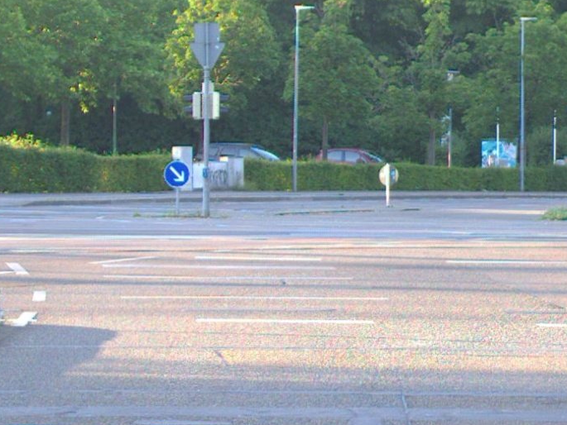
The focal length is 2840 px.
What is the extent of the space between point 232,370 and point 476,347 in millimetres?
3382

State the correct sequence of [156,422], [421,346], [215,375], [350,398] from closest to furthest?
[156,422], [350,398], [215,375], [421,346]

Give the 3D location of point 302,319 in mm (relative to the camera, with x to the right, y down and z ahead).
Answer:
(167, 949, 25342)

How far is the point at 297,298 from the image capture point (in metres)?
27.8

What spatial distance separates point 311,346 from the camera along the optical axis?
22.7 meters

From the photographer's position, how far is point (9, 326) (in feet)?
76.1

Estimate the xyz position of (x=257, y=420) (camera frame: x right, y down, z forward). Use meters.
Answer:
(-0.15, 1.21, 16.56)

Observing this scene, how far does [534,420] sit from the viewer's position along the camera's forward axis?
1696 cm

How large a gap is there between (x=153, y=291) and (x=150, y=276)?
7.93 ft

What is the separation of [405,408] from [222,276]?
13469 millimetres

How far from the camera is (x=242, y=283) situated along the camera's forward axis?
3014cm

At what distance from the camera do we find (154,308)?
86.7ft

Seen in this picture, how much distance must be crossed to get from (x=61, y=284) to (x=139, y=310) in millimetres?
3652

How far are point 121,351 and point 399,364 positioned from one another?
217 cm

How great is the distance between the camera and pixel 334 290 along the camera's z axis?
94.8 ft

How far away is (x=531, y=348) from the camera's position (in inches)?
907

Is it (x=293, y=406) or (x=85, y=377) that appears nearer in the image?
(x=293, y=406)

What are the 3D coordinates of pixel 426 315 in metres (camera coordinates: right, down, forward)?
(1.31, 0.94, 25.87)

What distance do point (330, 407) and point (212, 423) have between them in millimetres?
1234

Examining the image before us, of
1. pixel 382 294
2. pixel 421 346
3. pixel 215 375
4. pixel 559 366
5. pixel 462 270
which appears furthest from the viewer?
pixel 462 270

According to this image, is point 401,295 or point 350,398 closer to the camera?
point 350,398

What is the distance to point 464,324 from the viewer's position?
985 inches

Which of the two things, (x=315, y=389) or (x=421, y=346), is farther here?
(x=421, y=346)
